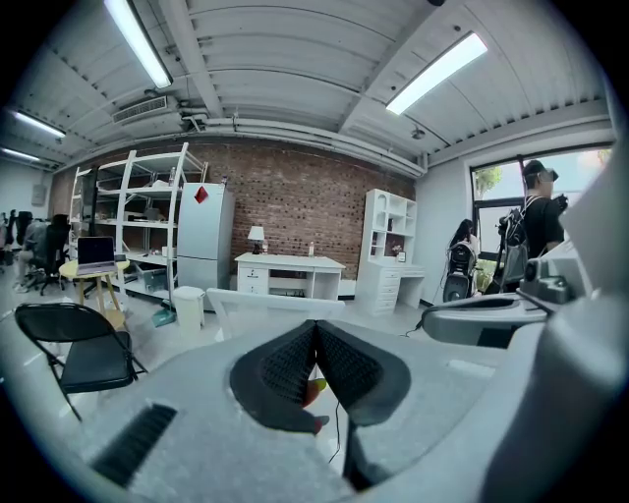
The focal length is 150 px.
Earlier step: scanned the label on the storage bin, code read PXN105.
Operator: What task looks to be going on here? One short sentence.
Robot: The gripper seems to be picking up or holding a small colorful object between its fingers.
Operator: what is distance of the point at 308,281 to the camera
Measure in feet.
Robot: 6.4 feet
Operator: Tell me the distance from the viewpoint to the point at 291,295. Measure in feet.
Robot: 7.3 feet
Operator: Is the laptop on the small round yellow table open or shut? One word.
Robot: Open
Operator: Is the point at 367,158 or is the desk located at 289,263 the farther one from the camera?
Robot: The point at 367,158
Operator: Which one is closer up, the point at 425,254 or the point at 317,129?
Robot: The point at 317,129
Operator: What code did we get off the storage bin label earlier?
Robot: It was PXN105
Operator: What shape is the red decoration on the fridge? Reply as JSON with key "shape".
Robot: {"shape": "diamond"}
